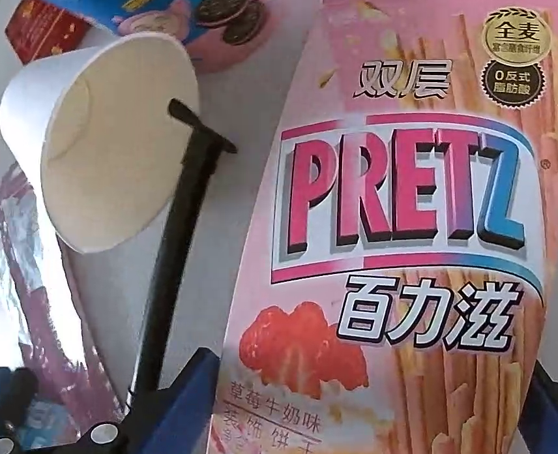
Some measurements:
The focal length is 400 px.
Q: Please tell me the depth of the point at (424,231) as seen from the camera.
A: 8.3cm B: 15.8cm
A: A
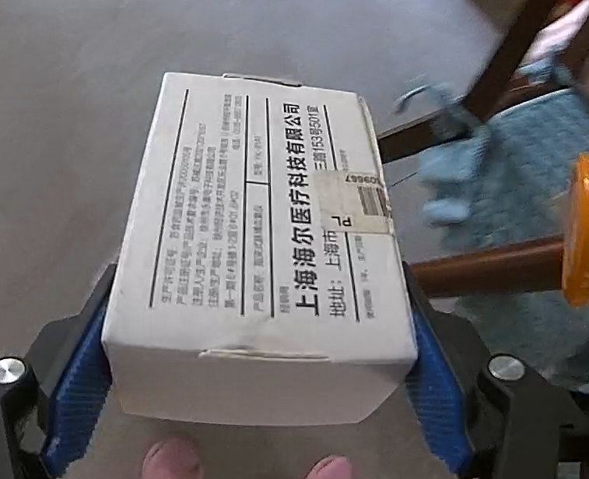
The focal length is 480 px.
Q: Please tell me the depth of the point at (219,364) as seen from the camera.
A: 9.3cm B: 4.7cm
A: A
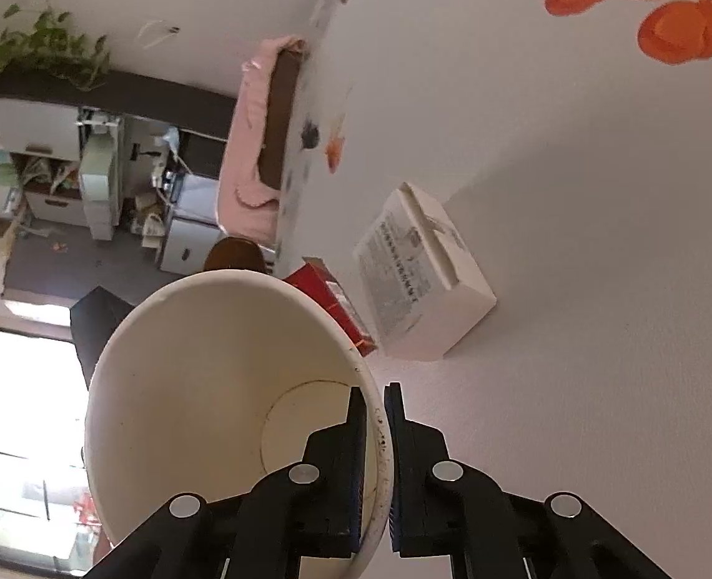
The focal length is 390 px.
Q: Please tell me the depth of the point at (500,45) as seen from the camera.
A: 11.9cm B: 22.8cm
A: B
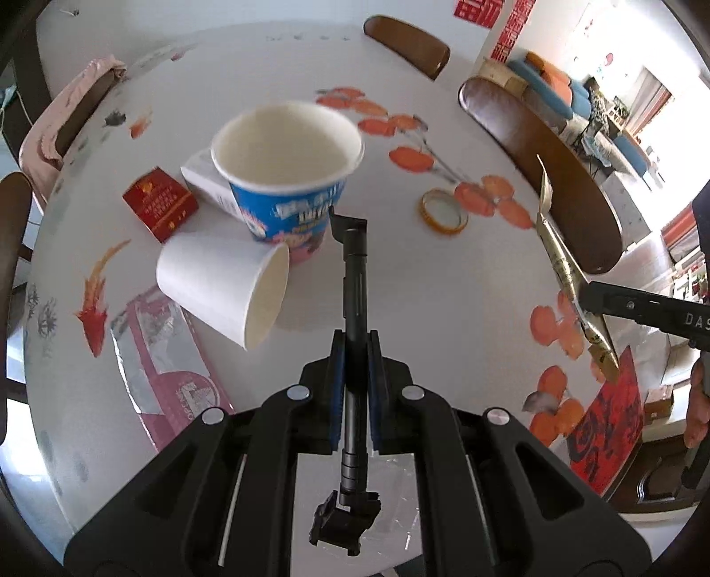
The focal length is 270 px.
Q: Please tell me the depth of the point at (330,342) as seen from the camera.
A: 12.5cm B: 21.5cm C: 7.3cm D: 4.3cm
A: B
